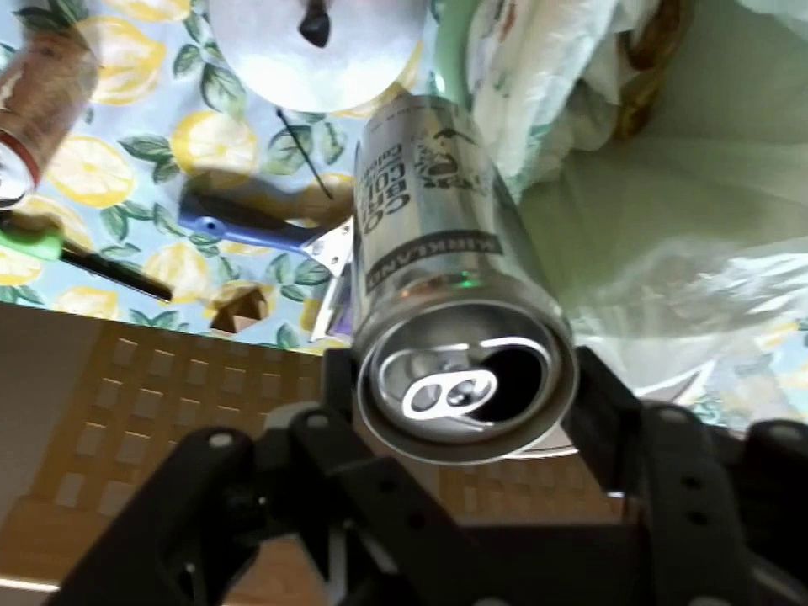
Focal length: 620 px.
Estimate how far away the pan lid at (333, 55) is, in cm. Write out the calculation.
Actual size ≈ 13.9 cm
Edges: (223, 55), (410, 55)
Apparent size = 410 − 223 = 187 px
Distance from the camera = focal length × actual size / apparent size = 620 × 13.9 / 187 = 46.1 cm
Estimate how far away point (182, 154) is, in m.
0.540
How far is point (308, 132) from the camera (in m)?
0.528
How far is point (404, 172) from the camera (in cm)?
18.9
